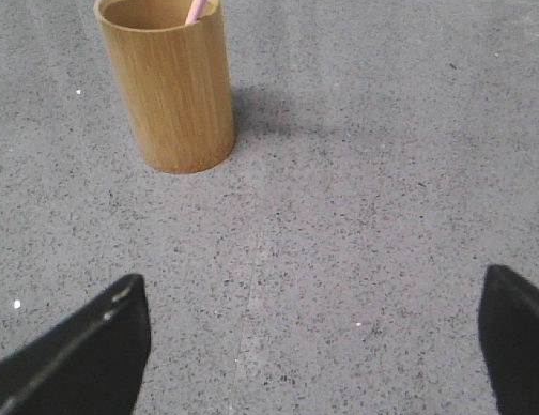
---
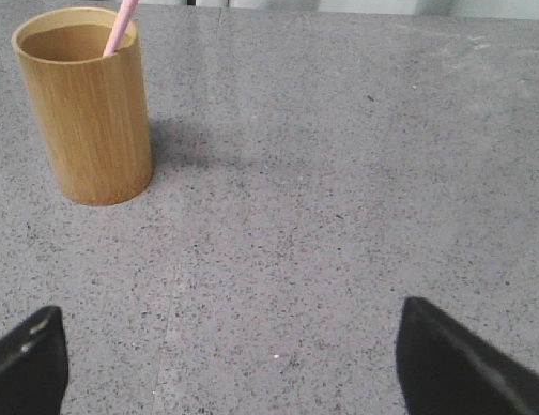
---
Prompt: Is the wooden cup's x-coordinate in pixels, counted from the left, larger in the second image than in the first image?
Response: no

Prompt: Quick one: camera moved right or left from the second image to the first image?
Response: left

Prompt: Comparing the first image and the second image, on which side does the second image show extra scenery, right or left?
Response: right

